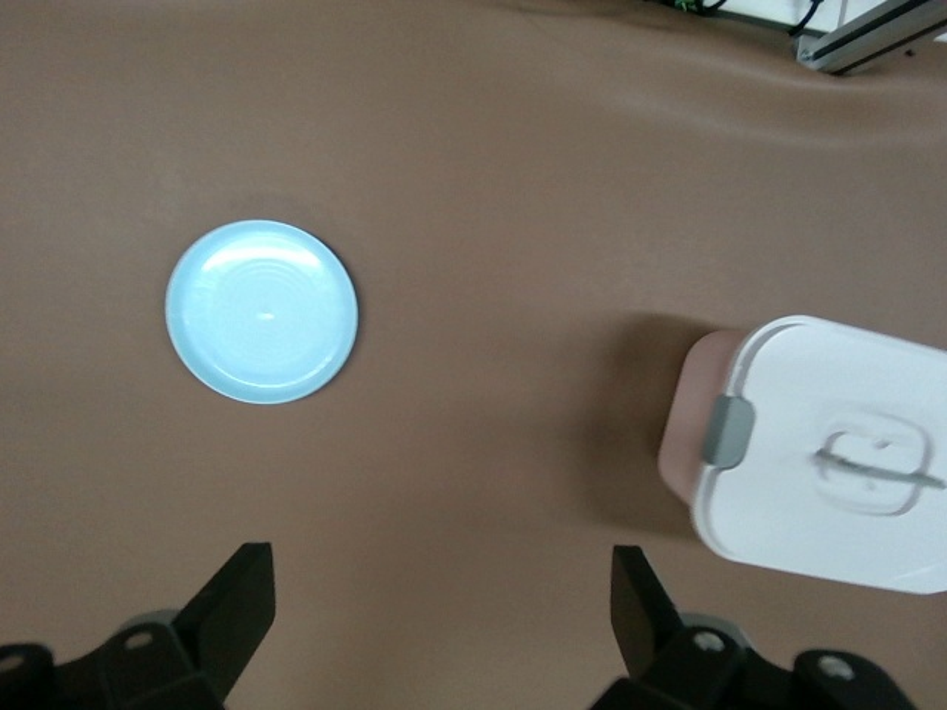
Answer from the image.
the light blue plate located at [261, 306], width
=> 18.8cm.
